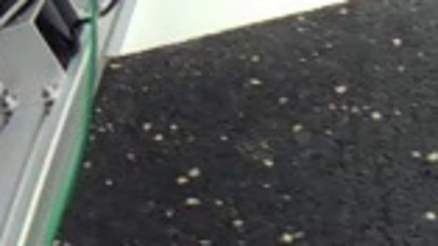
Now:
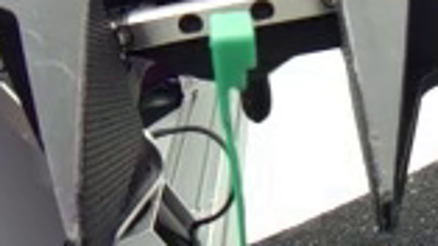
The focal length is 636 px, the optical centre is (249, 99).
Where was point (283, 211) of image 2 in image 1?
[170, 26]
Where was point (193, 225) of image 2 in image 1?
[76, 23]
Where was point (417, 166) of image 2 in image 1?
[309, 6]
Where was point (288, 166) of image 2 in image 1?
out of view
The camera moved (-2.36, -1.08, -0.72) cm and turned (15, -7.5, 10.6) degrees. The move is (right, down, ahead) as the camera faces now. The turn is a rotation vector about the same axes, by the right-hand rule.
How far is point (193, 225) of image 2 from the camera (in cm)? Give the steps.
Same point in image 1: (76, 23)
Lens distortion: too large to triangulate
Depth by eye ≈ 51.3 cm
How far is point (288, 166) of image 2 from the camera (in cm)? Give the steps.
Same point in image 1: out of view, so can't triangulate
Depth by eye ≈ 61.8 cm
